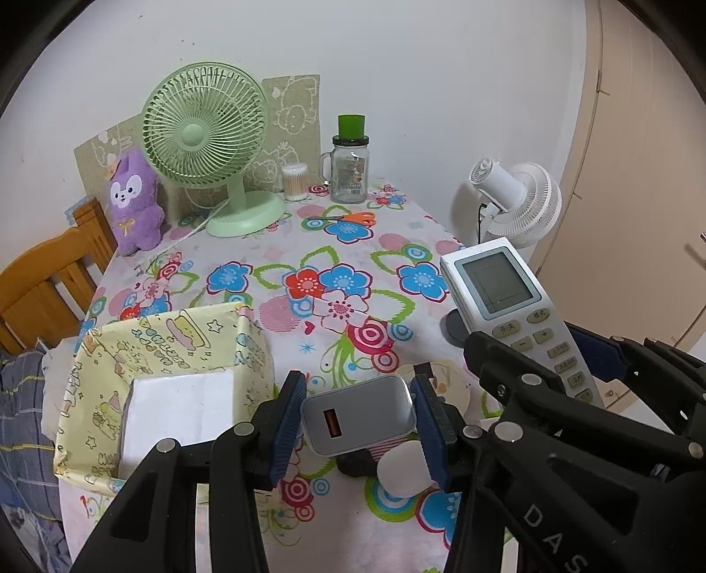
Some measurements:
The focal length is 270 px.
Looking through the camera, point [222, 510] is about 44 mm away.
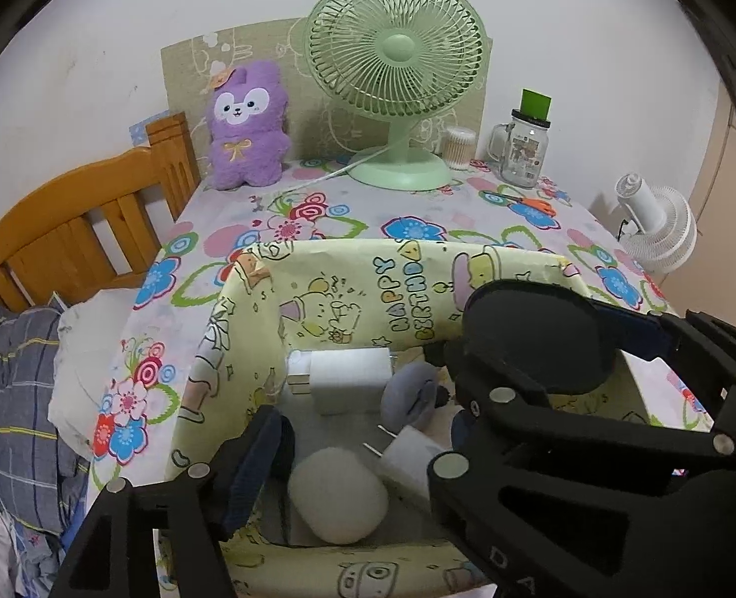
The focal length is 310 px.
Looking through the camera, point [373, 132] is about 524 mm away.
